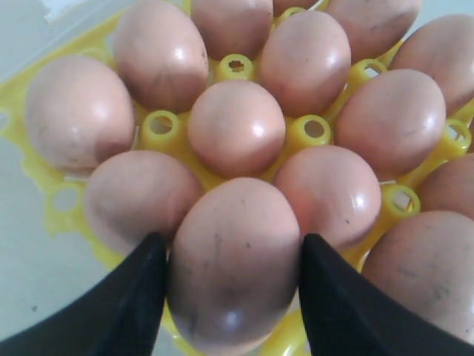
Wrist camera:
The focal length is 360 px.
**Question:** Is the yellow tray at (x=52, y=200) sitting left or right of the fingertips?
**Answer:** left

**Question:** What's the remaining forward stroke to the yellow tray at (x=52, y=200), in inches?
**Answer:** 1.3 in

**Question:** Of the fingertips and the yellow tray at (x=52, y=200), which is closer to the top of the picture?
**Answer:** the yellow tray at (x=52, y=200)

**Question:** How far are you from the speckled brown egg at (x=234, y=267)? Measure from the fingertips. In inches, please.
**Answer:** 0.9 in

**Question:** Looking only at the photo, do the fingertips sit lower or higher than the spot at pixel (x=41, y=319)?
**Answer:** higher

